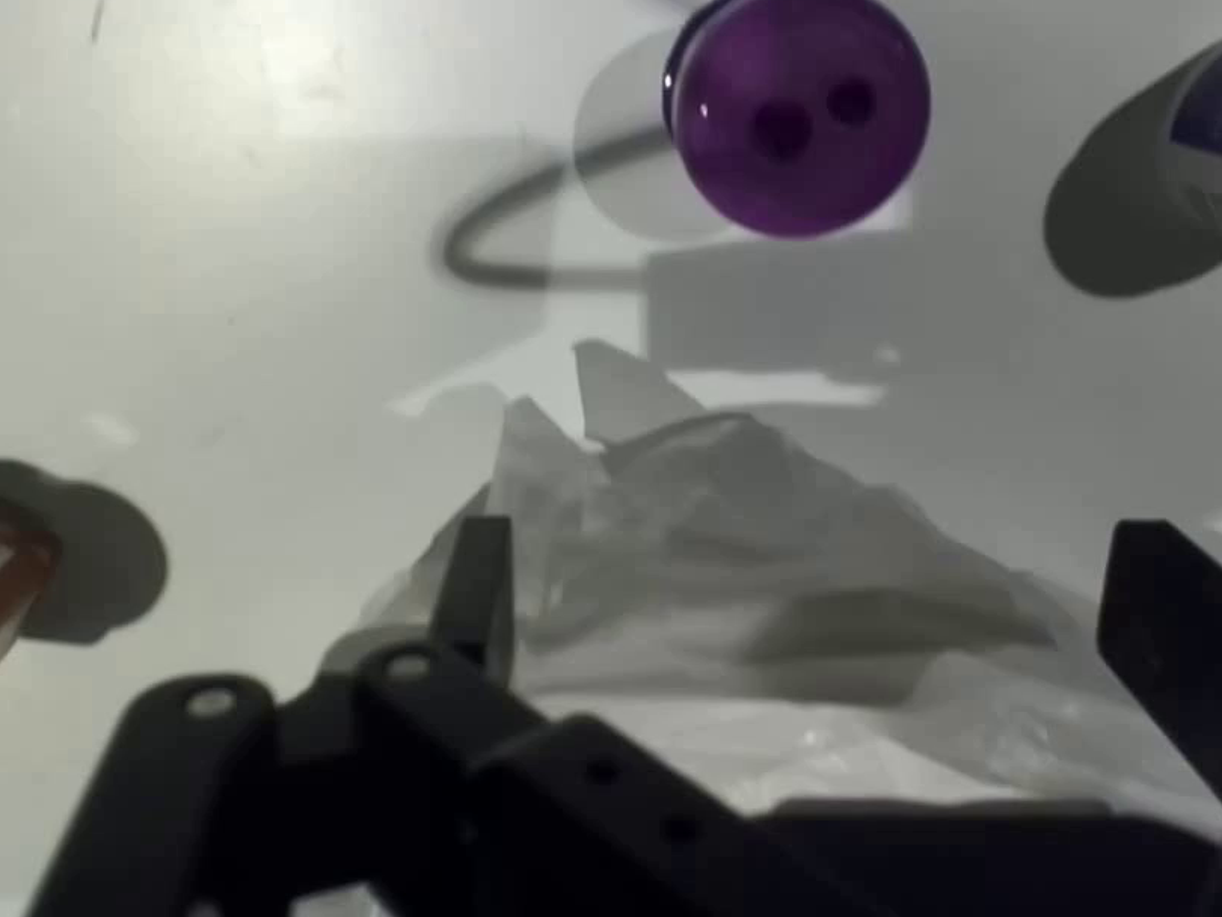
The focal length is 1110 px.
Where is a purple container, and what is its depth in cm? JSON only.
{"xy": [797, 98], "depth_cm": 19.1}
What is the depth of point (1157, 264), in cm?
26.6
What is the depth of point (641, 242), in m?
0.263
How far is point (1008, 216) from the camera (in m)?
0.261
